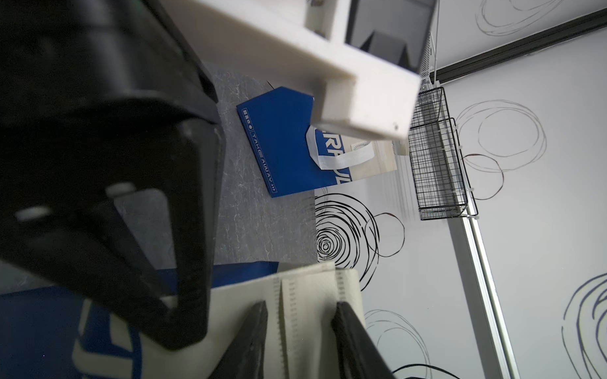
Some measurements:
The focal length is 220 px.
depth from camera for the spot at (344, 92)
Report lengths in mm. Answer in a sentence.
Seen from the camera, the spot at (344, 92) lies at a depth of 69 mm.
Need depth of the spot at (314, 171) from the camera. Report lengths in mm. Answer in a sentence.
The distance between the lens and the spot at (314, 171) is 437 mm.
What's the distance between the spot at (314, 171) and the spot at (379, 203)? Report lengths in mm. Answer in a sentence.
The distance of the spot at (314, 171) from the spot at (379, 203) is about 352 mm.
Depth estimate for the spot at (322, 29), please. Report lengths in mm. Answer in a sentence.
Along the camera's viewing axis, the spot at (322, 29) is 67 mm out.
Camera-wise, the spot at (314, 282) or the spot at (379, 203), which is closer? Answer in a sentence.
Comparing how far the spot at (314, 282) and the spot at (379, 203) are from the camera, the nearer is the spot at (314, 282).
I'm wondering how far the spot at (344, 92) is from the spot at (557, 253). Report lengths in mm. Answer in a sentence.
The straight-line distance between the spot at (557, 253) and the spot at (344, 92) is 714 mm.
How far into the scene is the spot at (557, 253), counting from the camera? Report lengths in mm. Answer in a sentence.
The estimated depth of the spot at (557, 253) from the camera is 494 mm.
